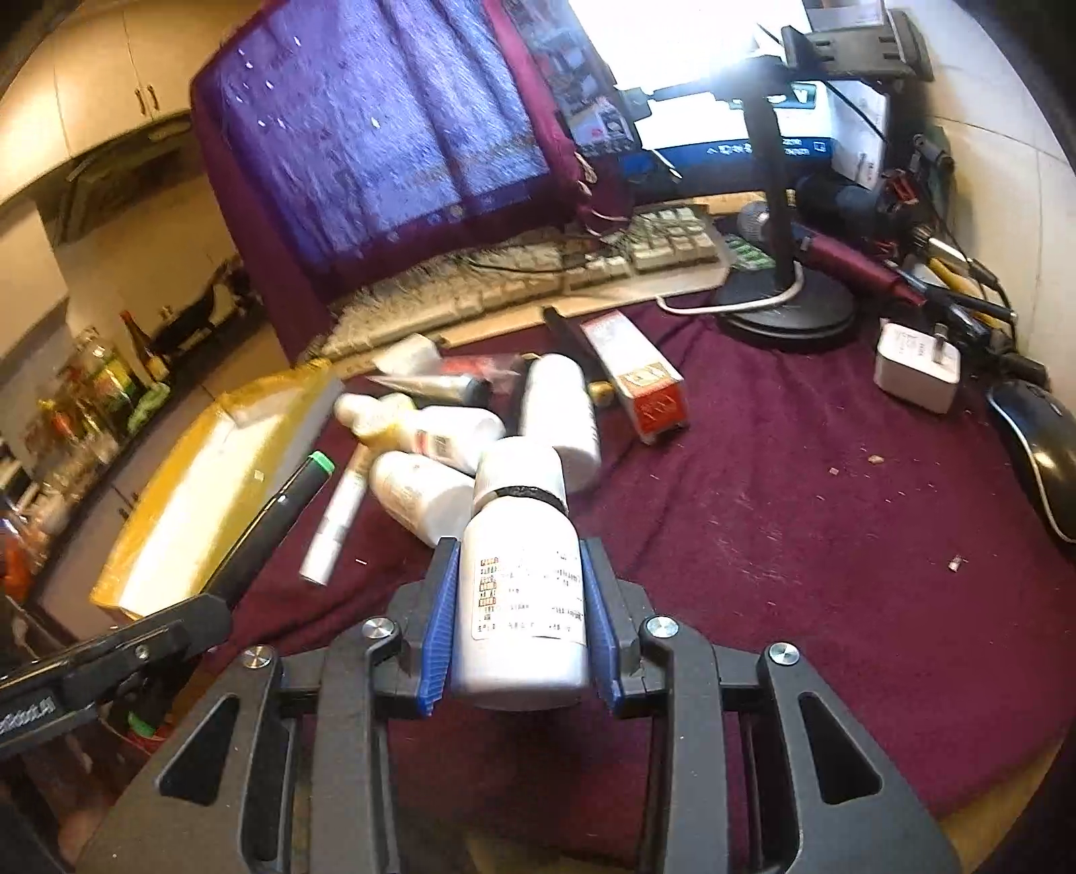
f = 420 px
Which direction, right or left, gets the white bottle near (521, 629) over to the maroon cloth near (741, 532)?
right
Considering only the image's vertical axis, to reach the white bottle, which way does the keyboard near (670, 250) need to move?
down
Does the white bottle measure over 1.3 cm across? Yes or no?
yes
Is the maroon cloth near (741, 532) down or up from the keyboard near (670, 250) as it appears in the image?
down
